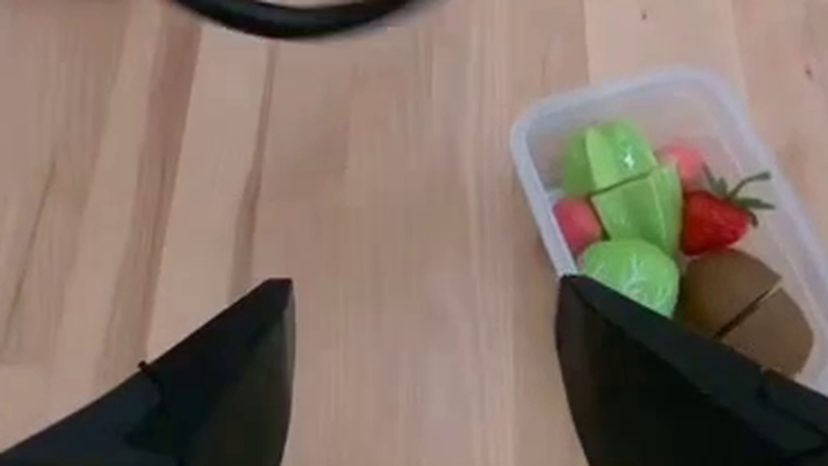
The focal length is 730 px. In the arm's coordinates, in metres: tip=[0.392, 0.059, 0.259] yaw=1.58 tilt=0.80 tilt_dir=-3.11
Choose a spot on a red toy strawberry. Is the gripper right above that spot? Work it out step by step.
Red toy strawberry: at (721, 216)
Going straight down, the gripper lands at: (388, 457)
Offset right in the picture ≈ 0.165 m
Offset up in the picture ≈ 0.108 m
Picture right, in the arm's axes = (cos(yaw), sin(yaw)) = (cos(1.58), sin(1.58)) = (-0.009, 1.000)
Picture up, in the arm's axes = (-sin(yaw), cos(yaw)) = (-1.000, -0.009)
Move = offset right × picture right + offset up × picture up = 0.165 × (-0.009, 1.000) + 0.108 × (-1.000, -0.009) = (-0.109, 0.164) m
Goal = tip + move = (0.392, 0.059) + (-0.109, 0.164) = (0.283, 0.223) m
Length of the move = √((-0.109)² + 0.164²) = 0.197 m
Lined up (within 0.02 m)? 0.197 ≥ 0.02, so no
